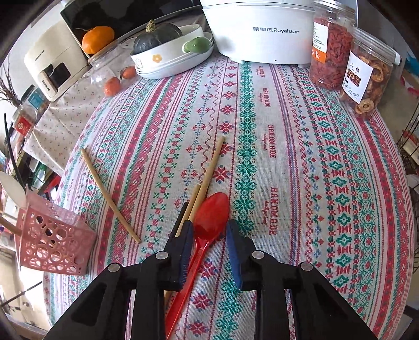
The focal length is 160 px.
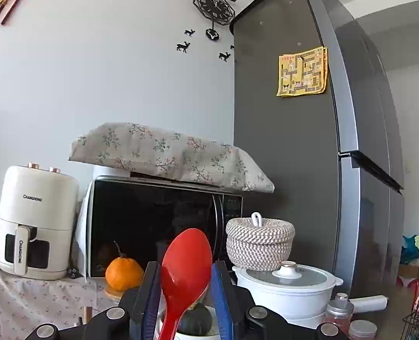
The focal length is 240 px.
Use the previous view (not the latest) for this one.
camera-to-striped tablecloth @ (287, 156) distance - 14 cm
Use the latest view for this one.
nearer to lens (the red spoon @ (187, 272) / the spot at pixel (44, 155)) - the red spoon @ (187, 272)
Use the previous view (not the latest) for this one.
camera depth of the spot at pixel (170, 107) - 21 cm
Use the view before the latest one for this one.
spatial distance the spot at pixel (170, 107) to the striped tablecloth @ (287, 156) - 17 cm
